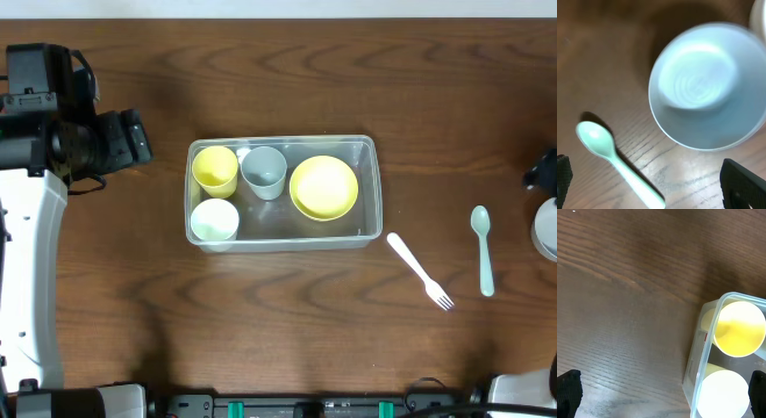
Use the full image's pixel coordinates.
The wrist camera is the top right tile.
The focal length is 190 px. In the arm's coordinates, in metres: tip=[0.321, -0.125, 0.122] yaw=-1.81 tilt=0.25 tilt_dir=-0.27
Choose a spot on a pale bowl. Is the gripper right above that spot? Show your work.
Pale bowl: pixel (711, 87)
Where the gripper would land: (642, 112)
Error right in the image ≈ 0.080 m
Error up in the image ≈ 0.032 m
Image right, in the arm's axes = (cos(yaw), sin(yaw)) = (cos(-1.81), sin(-1.81)) = (-0.237, -0.972)
Image up, in the arm's axes = (-sin(yaw), cos(yaw)) = (0.972, -0.237)
Move = error right × image right + error up × image up = 0.080 × (-0.237, -0.972) + 0.032 × (0.972, -0.237) = (0.012, -0.085) m
Target = tip + move = (0.321, -0.125) + (0.012, -0.085) = (0.333, -0.210) m
Length of the move = √(0.012² + (-0.085)²) = 0.086 m
Lined up (within 0.02 m)? 0.086 ≥ 0.02, so no
